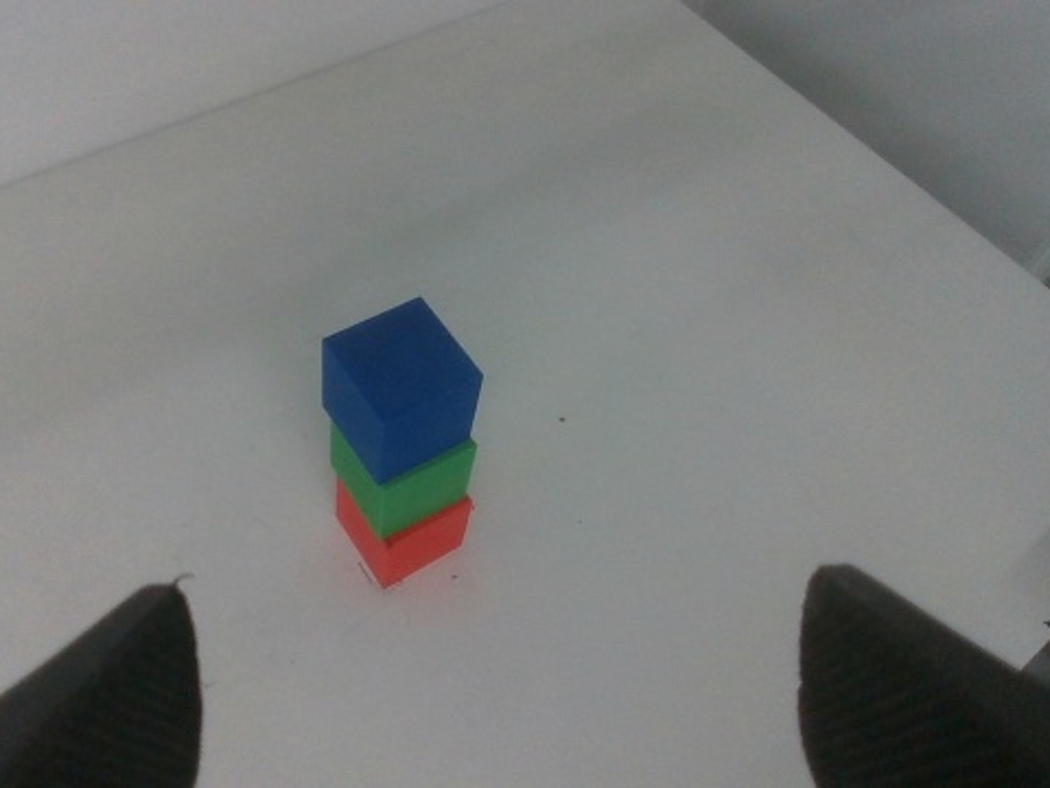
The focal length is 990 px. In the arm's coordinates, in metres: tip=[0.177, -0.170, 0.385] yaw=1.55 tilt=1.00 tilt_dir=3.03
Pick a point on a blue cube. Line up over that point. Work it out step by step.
Blue cube: pixel (401, 375)
Spot straight below the gripper: below the image
Offset right in the image ≈ -0.003 m
Offset up in the image ≈ 0.203 m
Image right, in the arm's axes = (cos(yaw), sin(yaw)) = (cos(1.55), sin(1.55)) = (0.021, 1.000)
Image up, in the arm's axes = (-sin(yaw), cos(yaw)) = (-1.000, 0.021)
Move = offset right × image right + offset up × image up = -0.003 × (0.021, 1.000) + 0.203 × (-1.000, 0.021) = (-0.203, 0.001) m
Goal = tip + move = (0.177, -0.170) + (-0.203, 0.001) = (-0.026, -0.169) m
Distance to move = √((-0.203)² + 0.001²) = 0.203 m
Already lined up (within 0.02 m)? 0.203 ≥ 0.02, so no
